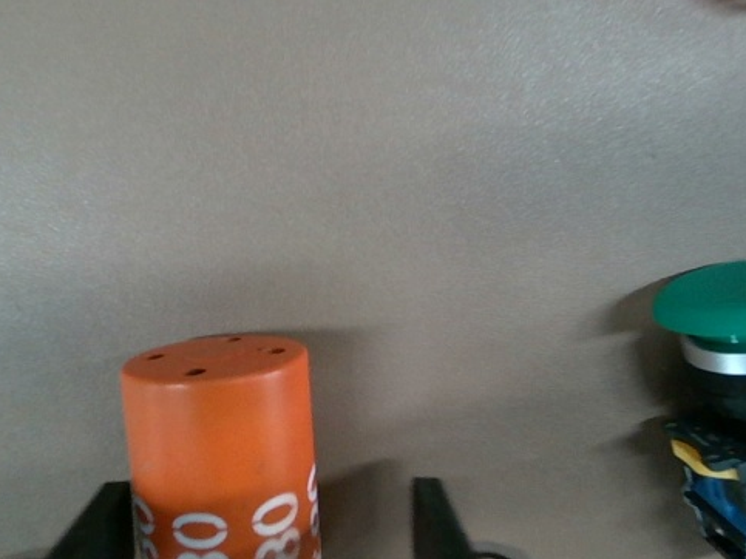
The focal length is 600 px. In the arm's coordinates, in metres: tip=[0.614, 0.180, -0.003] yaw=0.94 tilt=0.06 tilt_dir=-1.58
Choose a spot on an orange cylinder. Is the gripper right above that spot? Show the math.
Orange cylinder: at (221, 477)
Where the gripper would land: (274, 503)
Error right in the image ~ -0.006 m
Error up in the image ~ 0.024 m
Image right, in the arm's axes = (cos(yaw), sin(yaw)) = (cos(0.94), sin(0.94)) = (0.590, 0.808)
Image up, in the arm's axes = (-sin(yaw), cos(yaw)) = (-0.808, 0.590)
Move = error right * image right + error up * image up = -0.006 * (0.590, 0.808) + 0.024 * (-0.808, 0.590) = (-0.023, 0.009) m
New position = tip + move = (0.614, 0.180) + (-0.023, 0.009) = (0.591, 0.189) m
Length of the move = sqrt((-0.023)**2 + 0.009**2) = 0.025 m
Lined up (within 0.02 m)? 0.025 >= 0.02, so no
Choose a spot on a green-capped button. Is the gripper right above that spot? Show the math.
Green-capped button: at (737, 403)
Where the gripper would land: (274, 503)
Error right in the image ~ 0.115 m
Error up in the image ~ 0.031 m
Image right, in the arm's axes = (cos(yaw), sin(yaw)) = (cos(0.94), sin(0.94)) = (0.590, 0.808)
Image up, in the arm's axes = (-sin(yaw), cos(yaw)) = (-0.808, 0.590)
Move = error right * image right + error up * image up = 0.115 * (0.590, 0.808) + 0.031 * (-0.808, 0.590) = (0.043, 0.111) m
New position = tip + move = (0.614, 0.180) + (0.043, 0.111) = (0.657, 0.291) m
Length of the move = sqrt(0.043**2 + 0.111**2) = 0.119 m
Lined up (within 0.02 m)? 0.119 >= 0.02, so no
